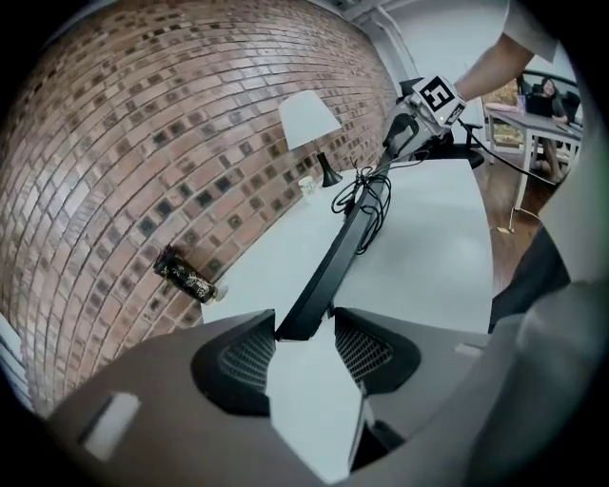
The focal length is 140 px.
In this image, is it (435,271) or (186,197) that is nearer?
(435,271)

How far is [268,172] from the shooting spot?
0.52 meters

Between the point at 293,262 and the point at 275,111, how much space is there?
0.62 meters

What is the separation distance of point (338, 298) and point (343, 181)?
48.4 centimetres

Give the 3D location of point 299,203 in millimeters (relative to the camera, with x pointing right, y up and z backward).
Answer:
(-21, 163, -595)

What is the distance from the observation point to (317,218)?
1.413 ft

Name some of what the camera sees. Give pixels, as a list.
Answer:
- keyboard (342, 242)

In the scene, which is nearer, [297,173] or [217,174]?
[217,174]

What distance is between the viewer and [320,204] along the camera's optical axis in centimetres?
49.3

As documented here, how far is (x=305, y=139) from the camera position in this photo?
0.41m

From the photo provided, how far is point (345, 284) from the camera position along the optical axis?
0.737 ft

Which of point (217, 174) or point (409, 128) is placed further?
point (217, 174)

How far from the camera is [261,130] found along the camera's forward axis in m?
0.46

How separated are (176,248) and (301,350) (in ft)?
1.48

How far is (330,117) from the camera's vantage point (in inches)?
15.65

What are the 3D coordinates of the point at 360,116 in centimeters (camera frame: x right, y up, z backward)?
(42.4, 94.9, -84.4)

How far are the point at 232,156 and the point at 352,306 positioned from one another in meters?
0.55

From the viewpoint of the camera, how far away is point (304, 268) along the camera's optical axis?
0.997 feet
